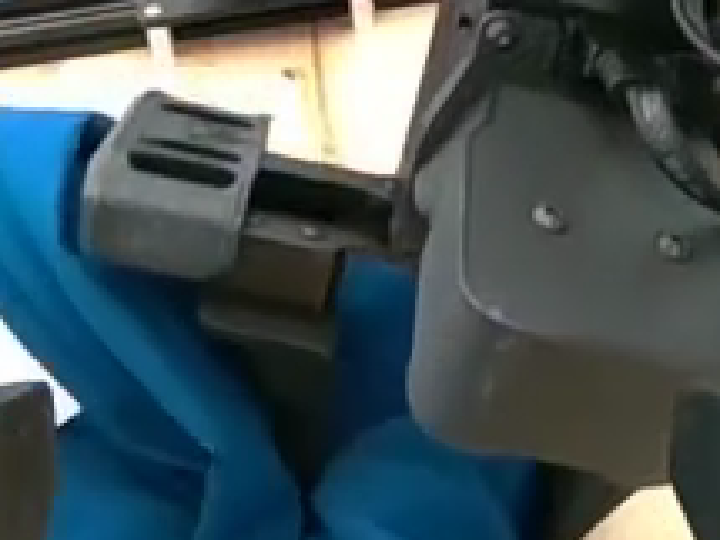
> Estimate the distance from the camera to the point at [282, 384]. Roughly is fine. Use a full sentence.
From where the picture was taken, the point at [282, 384] is about 251 mm away.
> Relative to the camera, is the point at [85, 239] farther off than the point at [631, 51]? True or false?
true
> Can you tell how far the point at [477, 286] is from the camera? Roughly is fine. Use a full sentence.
The point at [477, 286] sits 177 mm from the camera.
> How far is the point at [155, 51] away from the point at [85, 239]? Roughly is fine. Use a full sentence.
The straight-line distance between the point at [155, 51] and the point at [85, 239] is 350 mm.
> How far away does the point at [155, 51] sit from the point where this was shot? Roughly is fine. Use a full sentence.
From the lens, the point at [155, 51] is about 564 mm away.
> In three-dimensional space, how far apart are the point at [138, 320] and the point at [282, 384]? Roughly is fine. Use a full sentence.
From the point at [138, 320] to the point at [282, 384] it is 37 mm.
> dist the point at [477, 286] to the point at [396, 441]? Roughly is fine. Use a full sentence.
distance from the point at [477, 286] to the point at [396, 441] is roughly 86 mm
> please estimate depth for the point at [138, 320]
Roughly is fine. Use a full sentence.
The camera is separated from the point at [138, 320] by 237 mm.
